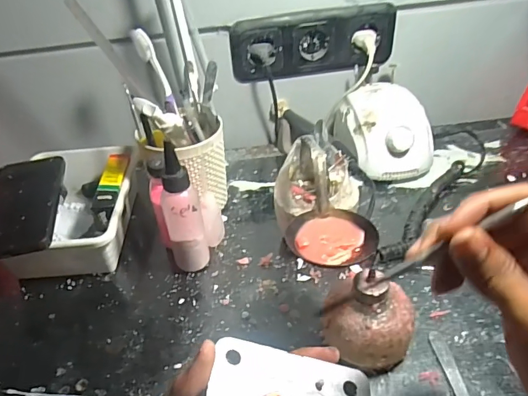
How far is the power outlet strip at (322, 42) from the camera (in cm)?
59.5
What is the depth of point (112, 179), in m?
0.510
